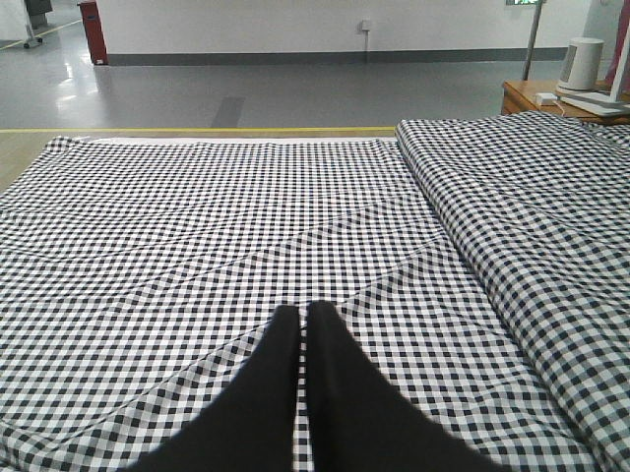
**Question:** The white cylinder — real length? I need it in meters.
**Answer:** 0.19

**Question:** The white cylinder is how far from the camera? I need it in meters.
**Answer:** 1.79

